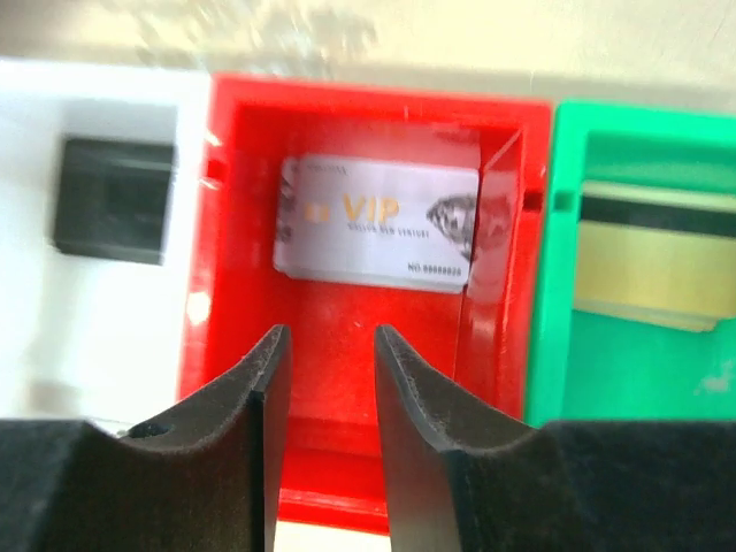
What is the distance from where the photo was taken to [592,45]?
0.256 meters

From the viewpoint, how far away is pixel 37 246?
0.243 meters

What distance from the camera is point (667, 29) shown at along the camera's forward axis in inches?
10.03

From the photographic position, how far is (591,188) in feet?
0.768

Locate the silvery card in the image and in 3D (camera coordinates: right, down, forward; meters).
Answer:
(378, 221), at (0.005, -0.026, 0.240)

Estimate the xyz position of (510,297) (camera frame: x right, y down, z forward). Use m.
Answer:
(0.048, 0.007, 0.174)

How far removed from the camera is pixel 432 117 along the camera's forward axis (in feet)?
0.576

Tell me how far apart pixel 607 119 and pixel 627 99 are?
0.334 feet

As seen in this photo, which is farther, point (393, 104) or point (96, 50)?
point (96, 50)

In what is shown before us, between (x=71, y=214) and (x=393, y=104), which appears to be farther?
(x=71, y=214)

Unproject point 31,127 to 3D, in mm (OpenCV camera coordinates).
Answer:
(-152, -68, 216)

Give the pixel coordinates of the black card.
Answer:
(114, 217)

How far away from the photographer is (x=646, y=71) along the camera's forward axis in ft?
0.836

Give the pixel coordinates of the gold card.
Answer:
(662, 267)

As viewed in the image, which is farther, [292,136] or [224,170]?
[292,136]

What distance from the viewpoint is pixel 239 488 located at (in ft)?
0.217

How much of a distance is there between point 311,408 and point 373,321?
2.11 inches

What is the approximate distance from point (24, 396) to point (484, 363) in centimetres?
23.2

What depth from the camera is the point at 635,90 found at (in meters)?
0.255

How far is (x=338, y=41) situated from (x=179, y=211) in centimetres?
13.7
